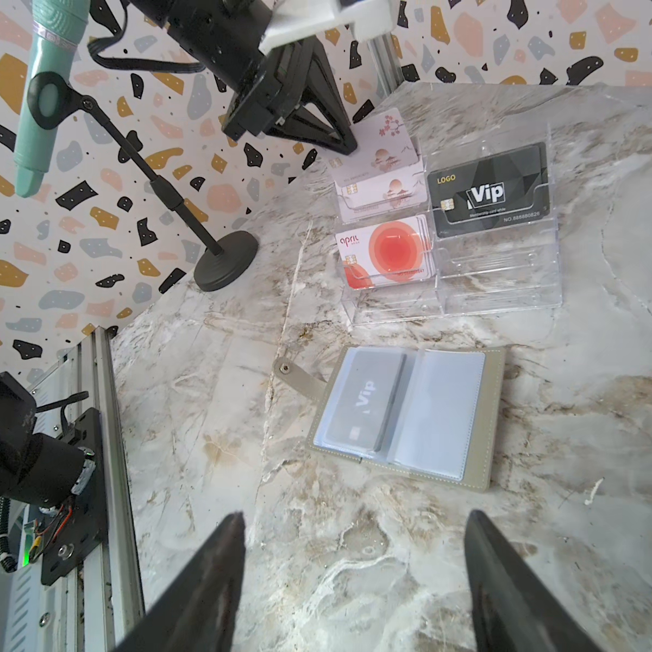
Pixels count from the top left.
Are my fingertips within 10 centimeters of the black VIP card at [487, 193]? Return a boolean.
false
